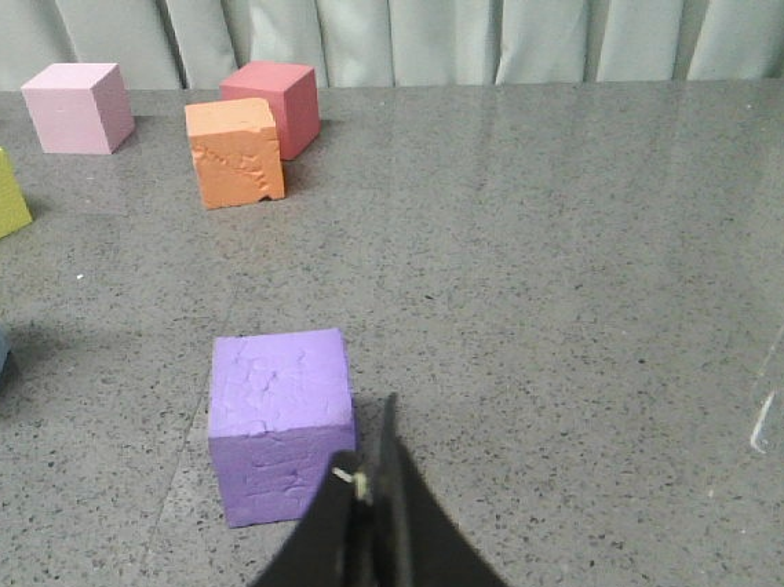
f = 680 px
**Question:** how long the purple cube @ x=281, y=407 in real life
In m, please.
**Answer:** 0.081 m

